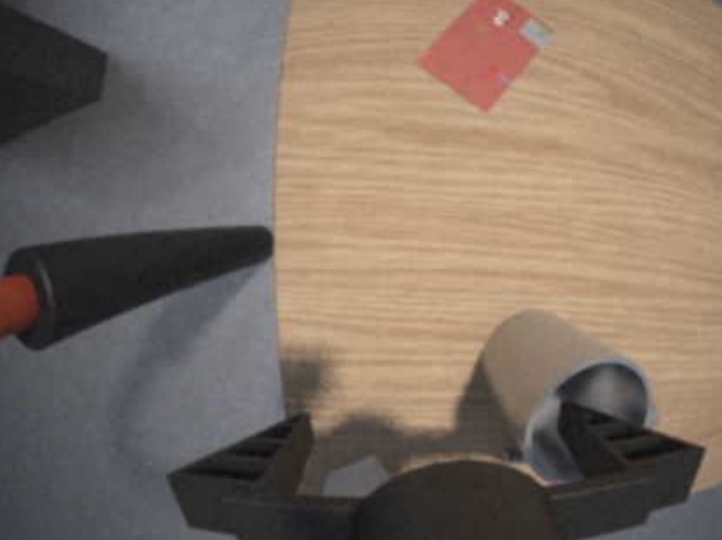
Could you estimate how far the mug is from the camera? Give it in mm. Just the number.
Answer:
160
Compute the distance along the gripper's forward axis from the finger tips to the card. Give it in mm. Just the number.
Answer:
81
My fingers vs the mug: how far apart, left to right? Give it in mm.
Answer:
50 right
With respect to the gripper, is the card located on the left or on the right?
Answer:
right
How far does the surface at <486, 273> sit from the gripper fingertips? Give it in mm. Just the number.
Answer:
106
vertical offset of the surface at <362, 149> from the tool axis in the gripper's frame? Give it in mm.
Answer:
129 up
